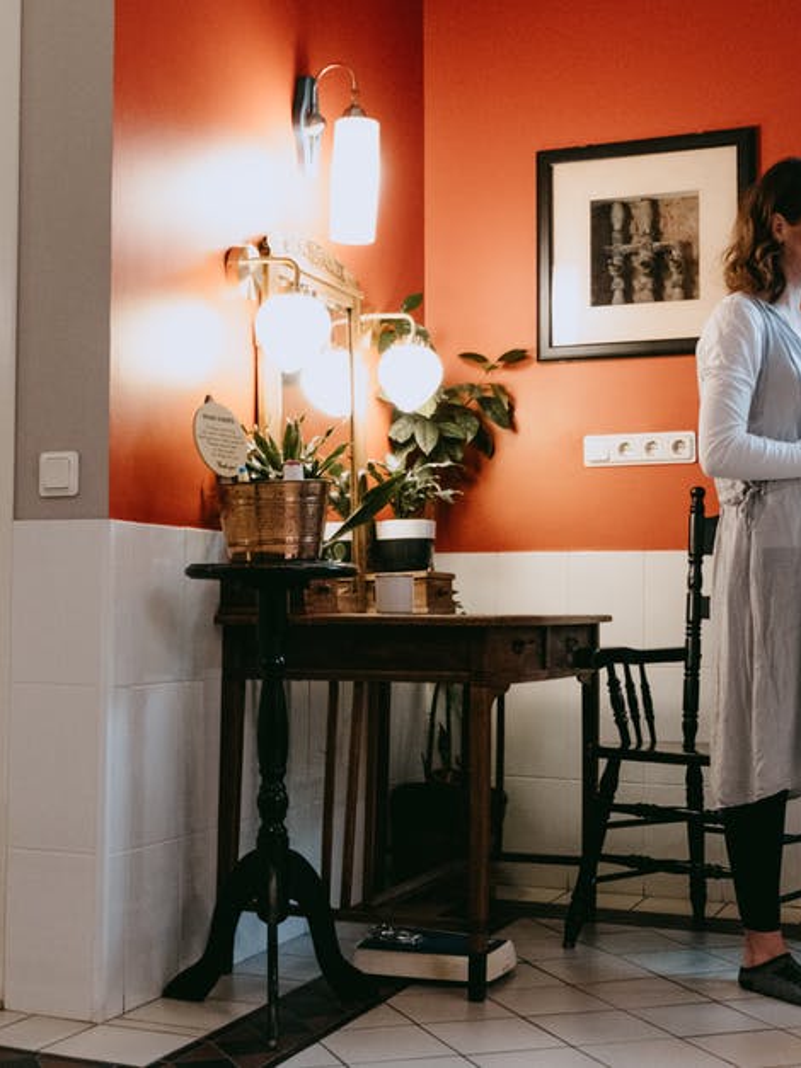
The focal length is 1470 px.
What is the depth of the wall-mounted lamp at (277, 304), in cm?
363.9
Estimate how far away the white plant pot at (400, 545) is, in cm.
375.6
